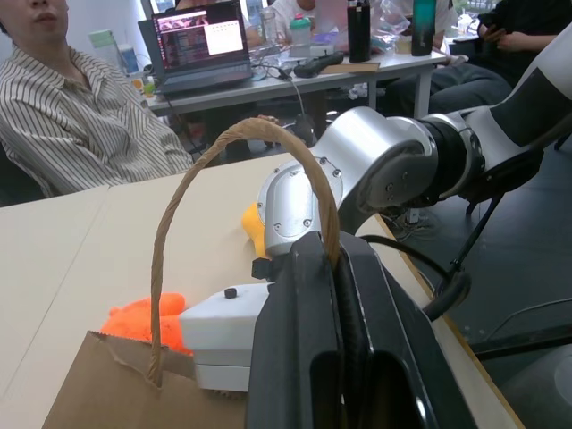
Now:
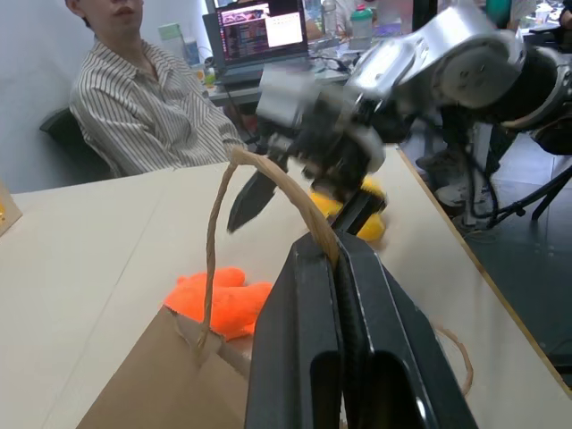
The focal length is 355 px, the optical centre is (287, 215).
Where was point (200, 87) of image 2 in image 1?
[138, 96]
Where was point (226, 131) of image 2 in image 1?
[168, 142]
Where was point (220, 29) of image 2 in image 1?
[157, 37]
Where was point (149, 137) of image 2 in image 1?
[83, 151]
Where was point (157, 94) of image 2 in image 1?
[91, 104]
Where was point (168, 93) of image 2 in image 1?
[103, 103]
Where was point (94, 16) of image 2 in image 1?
[10, 22]
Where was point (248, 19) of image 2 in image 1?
[185, 26]
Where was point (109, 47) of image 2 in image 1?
[31, 55]
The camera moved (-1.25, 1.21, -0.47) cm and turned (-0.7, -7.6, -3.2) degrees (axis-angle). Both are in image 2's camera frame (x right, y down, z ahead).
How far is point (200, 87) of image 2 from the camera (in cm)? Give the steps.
Match in image 1: (138, 96)
Lens distortion: small
Corrected for the turn = (138, 96) rotated by (0.7, 7.6, 3.2) degrees = (197, 90)
Parallax in x = 197 − 200 = -3 px, too small to triangulate
Depth ≈ 106.5 cm
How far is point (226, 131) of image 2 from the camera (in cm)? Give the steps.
Match in image 1: (168, 142)
Lens distortion: small
Corrected for the turn = (168, 142) rotated by (0.7, 7.6, 3.2) degrees = (222, 135)
Parallax in x = 222 − 226 = -4 px, too small to triangulate
Depth ≈ 106.6 cm
